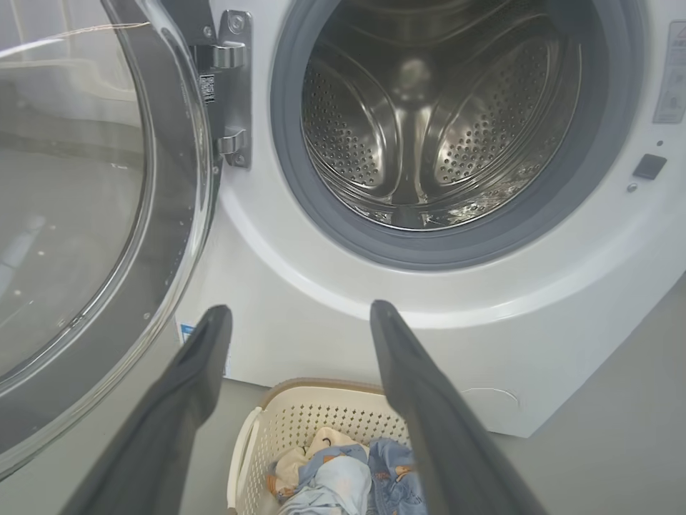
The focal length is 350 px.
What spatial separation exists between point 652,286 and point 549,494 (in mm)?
341

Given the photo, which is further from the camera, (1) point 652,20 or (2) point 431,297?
(2) point 431,297

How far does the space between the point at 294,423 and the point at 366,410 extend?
10.0 cm

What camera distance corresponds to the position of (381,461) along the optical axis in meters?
0.487

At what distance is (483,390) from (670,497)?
14.19 inches

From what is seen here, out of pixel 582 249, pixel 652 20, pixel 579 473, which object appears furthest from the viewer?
pixel 579 473

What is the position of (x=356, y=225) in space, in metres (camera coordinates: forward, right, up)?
(0.414, 0.016, 0.036)

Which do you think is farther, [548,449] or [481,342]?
[548,449]

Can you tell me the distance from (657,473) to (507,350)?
0.398 m

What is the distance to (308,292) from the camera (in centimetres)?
44.5

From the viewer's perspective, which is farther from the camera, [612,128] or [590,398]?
[590,398]

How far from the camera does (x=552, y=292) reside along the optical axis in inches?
16.80

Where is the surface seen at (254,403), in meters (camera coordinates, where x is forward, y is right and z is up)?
(0.557, -0.140, -0.230)

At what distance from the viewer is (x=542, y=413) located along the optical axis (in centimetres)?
54.1

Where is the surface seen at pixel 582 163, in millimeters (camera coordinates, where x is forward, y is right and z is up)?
(352, 226, 89)

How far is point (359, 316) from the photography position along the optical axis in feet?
1.511

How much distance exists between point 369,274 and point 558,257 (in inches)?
8.23

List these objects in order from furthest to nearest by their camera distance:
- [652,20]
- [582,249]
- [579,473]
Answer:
1. [579,473]
2. [582,249]
3. [652,20]

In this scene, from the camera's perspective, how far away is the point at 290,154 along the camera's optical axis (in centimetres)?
35.9

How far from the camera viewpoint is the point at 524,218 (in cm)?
39.6

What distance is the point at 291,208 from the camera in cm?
39.4

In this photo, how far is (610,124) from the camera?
332 mm

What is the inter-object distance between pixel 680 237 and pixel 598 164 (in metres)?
0.118
